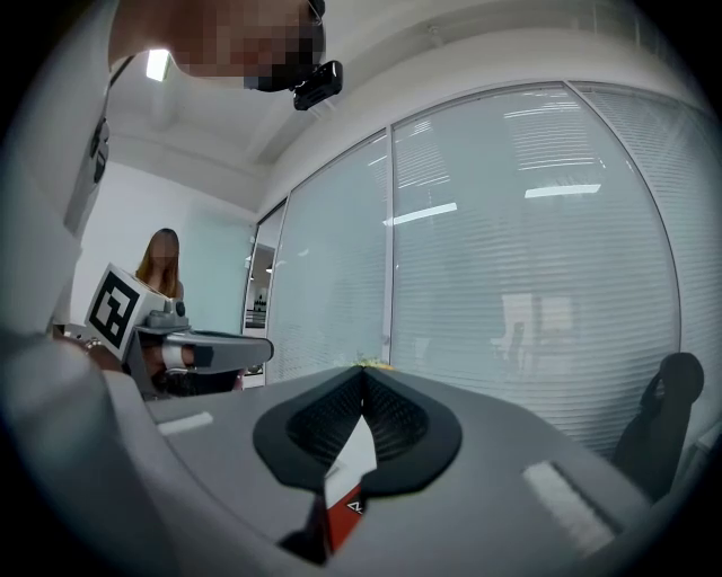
pixel [401, 180] z-depth (millimetres) ... 718
straight-line distance pixel [228, 156] to pixel [381, 303] (millimetres) ... 2983
pixel [380, 188] camera depth (millimetres) ... 783
farther from viewpoint pixel [228, 156] vs pixel [503, 271] ... pixel [228, 156]
